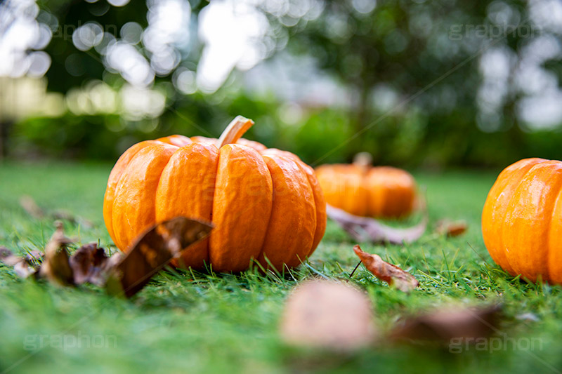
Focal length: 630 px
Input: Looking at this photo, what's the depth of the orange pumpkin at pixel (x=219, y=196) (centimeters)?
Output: I'd estimate 24.8 centimeters.
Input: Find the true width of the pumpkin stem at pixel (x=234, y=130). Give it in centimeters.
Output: Roughly 0.8 centimeters.
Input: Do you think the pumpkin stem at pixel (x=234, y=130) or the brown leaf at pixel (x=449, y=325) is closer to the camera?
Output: The brown leaf is closer to the camera.
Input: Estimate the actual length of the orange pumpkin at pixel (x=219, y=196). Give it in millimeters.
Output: Probably 88 millimeters.
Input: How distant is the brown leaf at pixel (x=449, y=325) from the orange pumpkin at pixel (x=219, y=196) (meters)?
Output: I get 0.107 meters.
